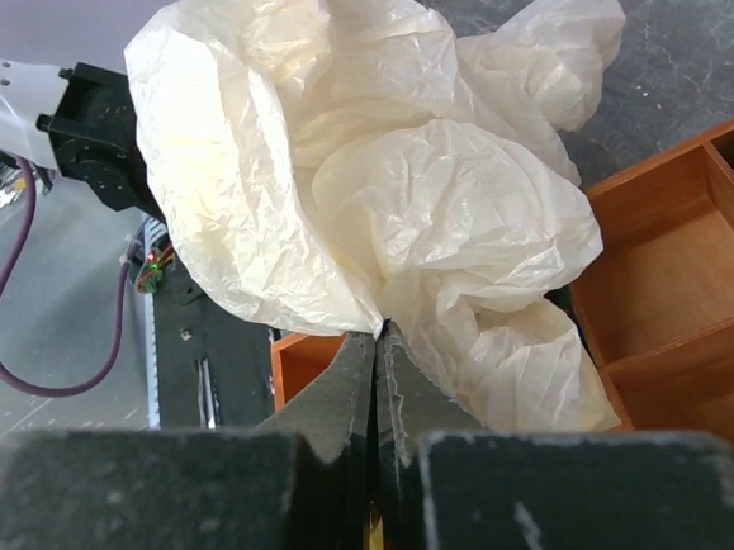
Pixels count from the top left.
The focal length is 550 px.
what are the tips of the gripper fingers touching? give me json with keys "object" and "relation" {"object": "crumpled white plastic bag", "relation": "at the tips of the gripper fingers"}
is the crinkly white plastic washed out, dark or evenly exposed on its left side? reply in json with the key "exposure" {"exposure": "washed out"}
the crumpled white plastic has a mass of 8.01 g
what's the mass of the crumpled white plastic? its mass is 8.01 g.
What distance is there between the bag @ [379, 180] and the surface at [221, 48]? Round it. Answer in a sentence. That's roughly 5cm.
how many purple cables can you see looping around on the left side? just one
